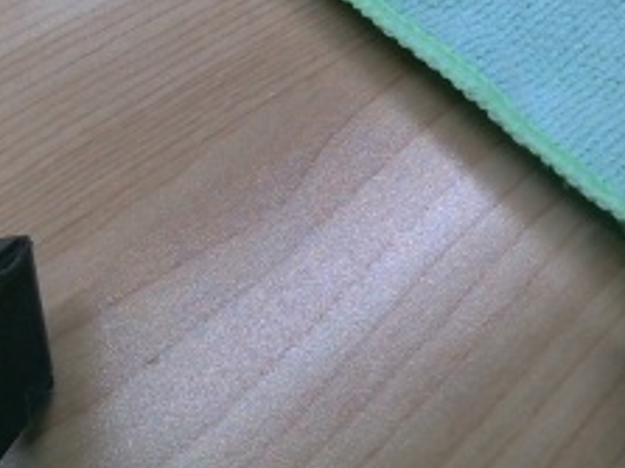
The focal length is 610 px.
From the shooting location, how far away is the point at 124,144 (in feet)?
0.369

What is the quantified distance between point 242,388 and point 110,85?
0.064 metres

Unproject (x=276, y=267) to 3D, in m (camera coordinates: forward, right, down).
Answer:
(0.103, -0.006, 0.006)

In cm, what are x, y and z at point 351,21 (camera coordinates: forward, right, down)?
(12.7, 0.8, -4.3)

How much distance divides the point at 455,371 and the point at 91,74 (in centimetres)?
8.7

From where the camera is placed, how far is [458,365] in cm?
9.6

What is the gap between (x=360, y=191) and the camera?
0.109m

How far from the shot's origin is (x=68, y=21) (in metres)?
0.125

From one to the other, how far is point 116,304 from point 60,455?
0.025m

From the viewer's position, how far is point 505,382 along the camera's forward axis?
0.095 m

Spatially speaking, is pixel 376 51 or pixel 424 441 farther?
pixel 376 51

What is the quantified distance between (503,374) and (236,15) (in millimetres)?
87

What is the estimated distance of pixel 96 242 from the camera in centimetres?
10.4

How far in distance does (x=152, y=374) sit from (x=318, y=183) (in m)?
0.043

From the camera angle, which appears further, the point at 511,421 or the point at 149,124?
the point at 149,124

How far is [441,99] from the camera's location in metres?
0.119

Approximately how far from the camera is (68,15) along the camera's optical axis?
12.6 centimetres

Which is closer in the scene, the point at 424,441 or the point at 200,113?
the point at 424,441

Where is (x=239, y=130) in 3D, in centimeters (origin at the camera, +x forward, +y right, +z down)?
(11.5, -1.4, -1.9)

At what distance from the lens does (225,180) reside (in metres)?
0.110
